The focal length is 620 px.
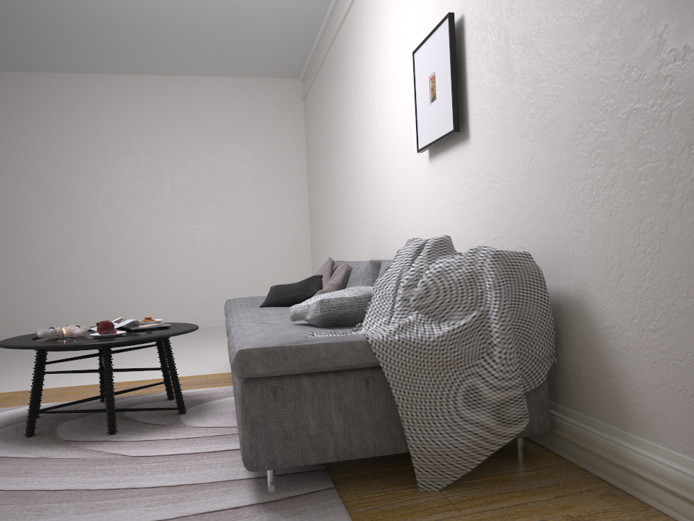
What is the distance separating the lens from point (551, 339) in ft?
7.07

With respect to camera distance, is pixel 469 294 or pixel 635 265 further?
pixel 469 294

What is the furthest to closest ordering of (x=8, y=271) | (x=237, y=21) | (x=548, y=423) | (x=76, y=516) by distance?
(x=8, y=271) → (x=237, y=21) → (x=548, y=423) → (x=76, y=516)

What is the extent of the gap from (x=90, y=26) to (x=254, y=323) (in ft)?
14.4

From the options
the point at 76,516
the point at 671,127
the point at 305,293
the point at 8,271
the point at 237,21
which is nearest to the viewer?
the point at 671,127

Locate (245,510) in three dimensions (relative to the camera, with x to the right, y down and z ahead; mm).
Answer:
(-306, 755, 1882)

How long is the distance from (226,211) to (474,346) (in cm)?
640

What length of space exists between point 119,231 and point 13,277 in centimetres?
131

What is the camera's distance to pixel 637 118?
175 cm

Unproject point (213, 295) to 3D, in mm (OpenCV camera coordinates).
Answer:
(-1710, 447, 8002)

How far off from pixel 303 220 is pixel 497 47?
578cm

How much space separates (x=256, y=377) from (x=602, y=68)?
1457 millimetres

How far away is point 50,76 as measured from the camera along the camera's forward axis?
7649mm

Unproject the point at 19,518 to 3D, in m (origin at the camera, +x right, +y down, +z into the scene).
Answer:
(-1.00, 0.79, 1.93)

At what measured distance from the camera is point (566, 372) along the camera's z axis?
2.19 metres

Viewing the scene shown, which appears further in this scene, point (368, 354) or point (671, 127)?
point (368, 354)

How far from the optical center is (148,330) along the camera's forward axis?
3.33 metres

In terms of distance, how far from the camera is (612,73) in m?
1.86

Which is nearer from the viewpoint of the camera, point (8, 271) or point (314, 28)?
point (314, 28)

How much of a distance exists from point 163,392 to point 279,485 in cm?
198

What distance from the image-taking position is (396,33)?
4016 mm

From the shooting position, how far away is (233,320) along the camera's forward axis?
3739mm

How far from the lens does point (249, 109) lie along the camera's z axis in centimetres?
812
